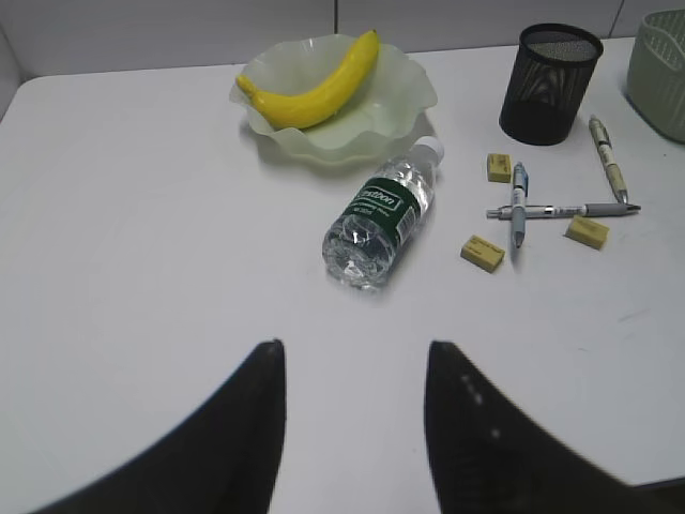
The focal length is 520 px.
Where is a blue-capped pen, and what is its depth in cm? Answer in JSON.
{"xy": [519, 184], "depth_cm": 51.1}
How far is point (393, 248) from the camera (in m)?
0.42
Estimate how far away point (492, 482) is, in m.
0.07
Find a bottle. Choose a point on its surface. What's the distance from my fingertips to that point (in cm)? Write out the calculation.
Where the fingertips would meet: at (354, 393), depth ≈ 12.0 cm
Bottle: at (365, 240), depth ≈ 41.5 cm
Ahead = object depth - fingertip depth = 41.5 - 12.0 = 29.5 cm
Right of the fingertips ≈ 1.5 cm
Down from the fingertips ≈ -3.3 cm
Distance = √(ahead² + right² + down²) = √(29.5² + 1.5² + (-3.3)²) = 29.7 cm
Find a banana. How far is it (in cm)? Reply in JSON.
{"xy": [301, 111], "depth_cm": 57.2}
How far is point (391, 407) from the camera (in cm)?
37.2
